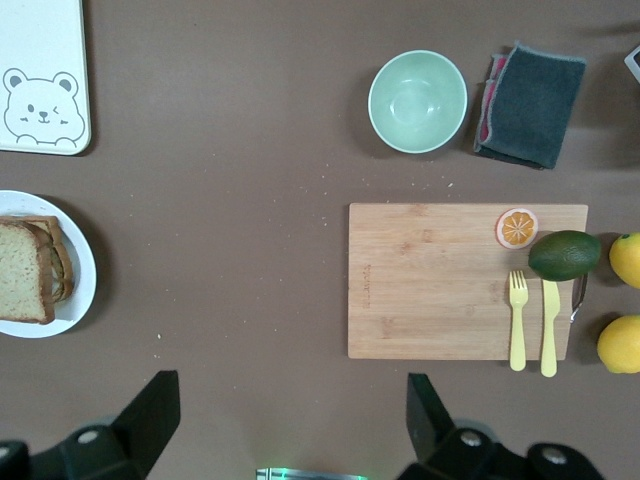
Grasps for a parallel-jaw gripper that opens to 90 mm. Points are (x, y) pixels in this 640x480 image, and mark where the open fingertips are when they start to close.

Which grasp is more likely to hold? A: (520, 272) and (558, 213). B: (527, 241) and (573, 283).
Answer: B

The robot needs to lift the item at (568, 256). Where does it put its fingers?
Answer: [[536, 279], [587, 229]]

